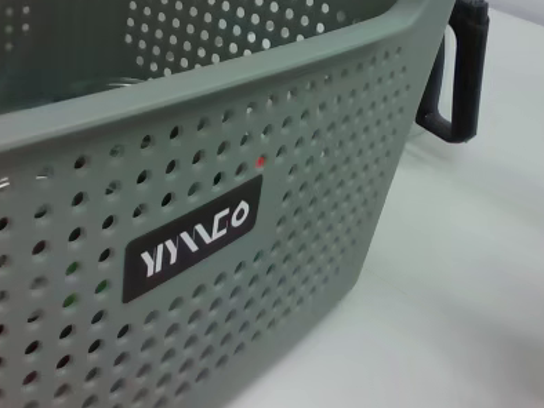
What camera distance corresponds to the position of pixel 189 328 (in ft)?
0.883

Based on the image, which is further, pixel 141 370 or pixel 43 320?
pixel 141 370

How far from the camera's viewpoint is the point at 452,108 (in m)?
0.546

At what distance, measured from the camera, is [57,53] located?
48.5cm

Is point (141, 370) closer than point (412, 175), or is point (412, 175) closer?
point (141, 370)

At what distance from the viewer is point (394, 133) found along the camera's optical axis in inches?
13.48

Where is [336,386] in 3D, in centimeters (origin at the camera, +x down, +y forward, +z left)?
(7.6, 35.5, -2.7)

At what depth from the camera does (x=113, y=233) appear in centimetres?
21.6

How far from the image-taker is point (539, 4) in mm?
889

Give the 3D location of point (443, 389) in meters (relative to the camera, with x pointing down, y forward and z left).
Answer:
(0.079, 0.366, -0.073)

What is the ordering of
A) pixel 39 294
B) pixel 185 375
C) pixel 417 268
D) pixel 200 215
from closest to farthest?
pixel 39 294 < pixel 200 215 < pixel 185 375 < pixel 417 268

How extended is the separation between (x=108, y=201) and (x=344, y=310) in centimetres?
21.0

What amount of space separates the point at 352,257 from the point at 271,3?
0.142m

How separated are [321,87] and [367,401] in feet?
0.485

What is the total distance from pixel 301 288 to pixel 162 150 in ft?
0.437

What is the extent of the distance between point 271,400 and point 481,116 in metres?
0.360

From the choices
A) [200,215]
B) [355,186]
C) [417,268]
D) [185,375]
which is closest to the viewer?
[200,215]

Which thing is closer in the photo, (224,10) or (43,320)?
(43,320)

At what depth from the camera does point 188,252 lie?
0.248 m

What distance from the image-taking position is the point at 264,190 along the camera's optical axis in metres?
0.268

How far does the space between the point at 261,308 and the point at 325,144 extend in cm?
6.5

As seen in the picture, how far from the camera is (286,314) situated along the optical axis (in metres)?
0.331

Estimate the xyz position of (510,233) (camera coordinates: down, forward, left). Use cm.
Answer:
(1.7, 49.0, -13.8)
